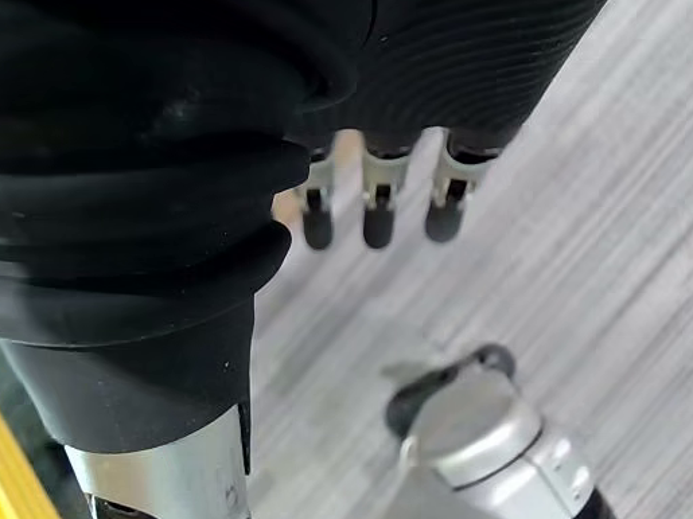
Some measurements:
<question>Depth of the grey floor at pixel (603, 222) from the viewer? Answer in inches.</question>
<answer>That's 21.4 in.</answer>
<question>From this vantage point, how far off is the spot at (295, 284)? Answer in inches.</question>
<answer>I'd say 23.8 in.</answer>
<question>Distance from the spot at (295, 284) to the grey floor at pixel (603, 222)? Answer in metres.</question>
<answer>0.419 m</answer>
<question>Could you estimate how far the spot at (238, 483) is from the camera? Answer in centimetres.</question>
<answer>Around 7.6 cm.</answer>
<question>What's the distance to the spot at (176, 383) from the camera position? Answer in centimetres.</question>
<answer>It's about 6.1 cm away.</answer>
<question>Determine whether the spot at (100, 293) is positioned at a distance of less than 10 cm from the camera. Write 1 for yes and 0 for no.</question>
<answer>1</answer>
